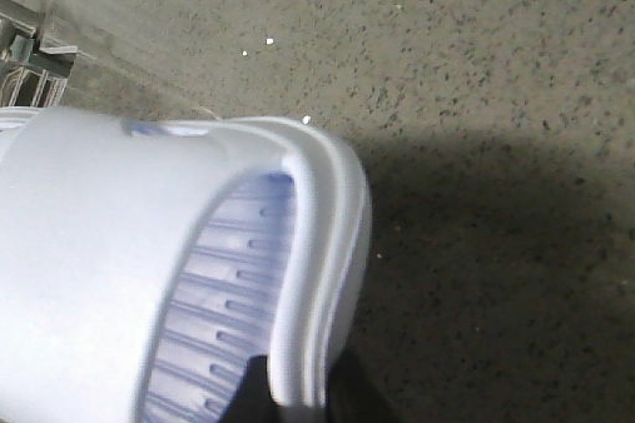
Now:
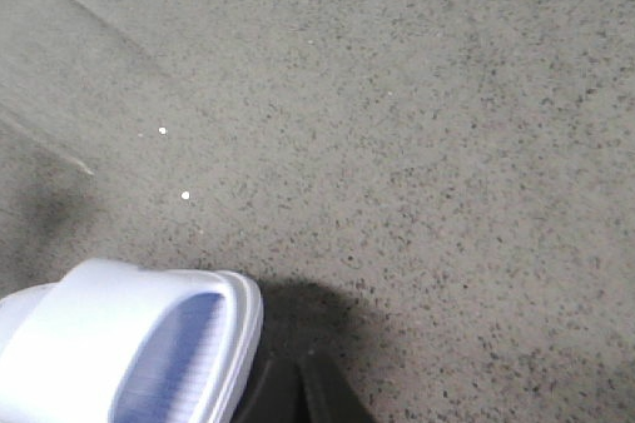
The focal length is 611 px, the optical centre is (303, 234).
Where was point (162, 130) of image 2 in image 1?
[269, 41]
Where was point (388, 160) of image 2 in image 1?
[627, 4]
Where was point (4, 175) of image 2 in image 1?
hidden
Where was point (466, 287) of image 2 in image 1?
out of view
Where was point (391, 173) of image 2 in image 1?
out of view
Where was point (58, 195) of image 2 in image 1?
hidden
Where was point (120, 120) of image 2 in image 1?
[221, 40]
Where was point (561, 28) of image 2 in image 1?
out of view
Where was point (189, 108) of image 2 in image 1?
[299, 3]
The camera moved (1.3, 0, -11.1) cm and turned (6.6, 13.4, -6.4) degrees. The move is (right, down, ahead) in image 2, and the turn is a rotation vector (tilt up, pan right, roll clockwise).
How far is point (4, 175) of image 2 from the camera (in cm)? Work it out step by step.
Match in image 1: hidden, so can't triangulate
Depth by eye ≈ 60.8 cm
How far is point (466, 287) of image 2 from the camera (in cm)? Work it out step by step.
Match in image 1: out of view, so can't triangulate
Depth by eye ≈ 27.3 cm
